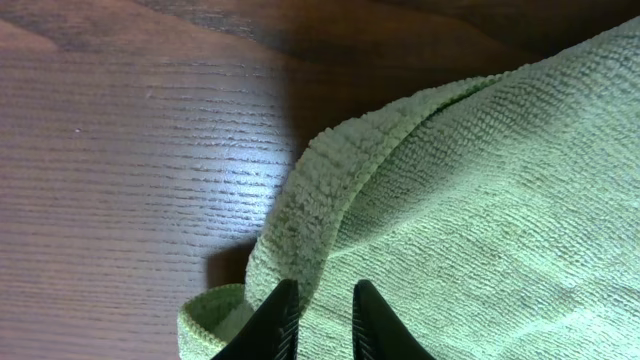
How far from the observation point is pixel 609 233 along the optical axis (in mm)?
114

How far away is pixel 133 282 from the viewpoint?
0.144 meters

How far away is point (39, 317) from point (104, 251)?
0.057 metres

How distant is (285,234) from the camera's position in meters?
0.100

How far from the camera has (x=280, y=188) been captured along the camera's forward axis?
12.3 cm

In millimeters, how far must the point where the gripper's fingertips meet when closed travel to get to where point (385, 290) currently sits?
39

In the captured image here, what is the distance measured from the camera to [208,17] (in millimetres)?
101

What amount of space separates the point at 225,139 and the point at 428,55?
0.243 feet

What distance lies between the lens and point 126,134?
11.6cm

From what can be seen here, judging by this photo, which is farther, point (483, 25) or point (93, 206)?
point (93, 206)

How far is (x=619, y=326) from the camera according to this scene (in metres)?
0.136

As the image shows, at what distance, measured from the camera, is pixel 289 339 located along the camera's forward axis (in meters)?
0.079

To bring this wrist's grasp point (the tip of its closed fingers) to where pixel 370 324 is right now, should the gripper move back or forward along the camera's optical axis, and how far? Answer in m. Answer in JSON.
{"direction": "back", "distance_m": 0.027}

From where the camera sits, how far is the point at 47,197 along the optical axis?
5.03 inches

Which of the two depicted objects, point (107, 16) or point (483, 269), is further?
point (483, 269)

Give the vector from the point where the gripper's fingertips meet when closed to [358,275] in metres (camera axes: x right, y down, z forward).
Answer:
(0.014, 0.001, 0.026)

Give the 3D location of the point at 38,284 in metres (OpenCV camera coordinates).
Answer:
(-0.129, 0.047, 0.146)

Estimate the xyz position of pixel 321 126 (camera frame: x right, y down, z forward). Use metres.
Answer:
(0.000, -0.019, 0.113)

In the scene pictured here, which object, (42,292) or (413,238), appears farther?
(42,292)

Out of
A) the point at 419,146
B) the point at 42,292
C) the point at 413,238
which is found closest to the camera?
the point at 419,146

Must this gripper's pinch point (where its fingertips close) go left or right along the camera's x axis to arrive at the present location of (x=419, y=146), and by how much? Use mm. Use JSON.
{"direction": "right", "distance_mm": 30}

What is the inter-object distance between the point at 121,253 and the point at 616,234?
0.193 metres

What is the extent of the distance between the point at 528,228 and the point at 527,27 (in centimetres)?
6.7

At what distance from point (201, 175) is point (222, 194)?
1.1 centimetres

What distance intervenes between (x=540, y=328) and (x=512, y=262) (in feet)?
0.135

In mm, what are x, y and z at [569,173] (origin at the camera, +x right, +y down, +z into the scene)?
(79, -2, 103)

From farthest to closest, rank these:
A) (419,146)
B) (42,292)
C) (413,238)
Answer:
1. (42,292)
2. (413,238)
3. (419,146)
